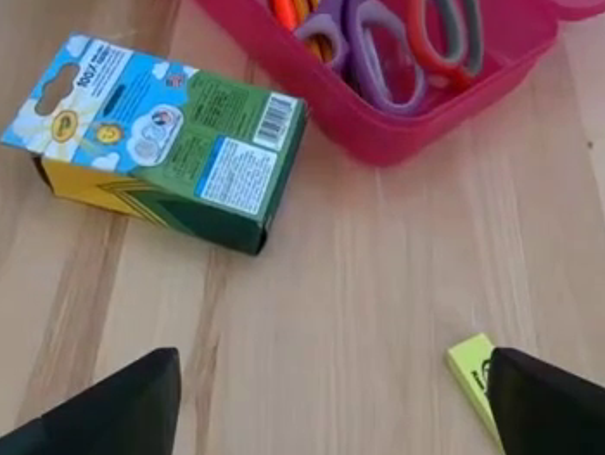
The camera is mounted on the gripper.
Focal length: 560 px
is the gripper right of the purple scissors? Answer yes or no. No
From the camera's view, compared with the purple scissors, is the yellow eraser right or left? right
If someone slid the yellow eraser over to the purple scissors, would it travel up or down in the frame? up
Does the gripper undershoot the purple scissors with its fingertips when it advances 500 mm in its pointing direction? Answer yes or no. No
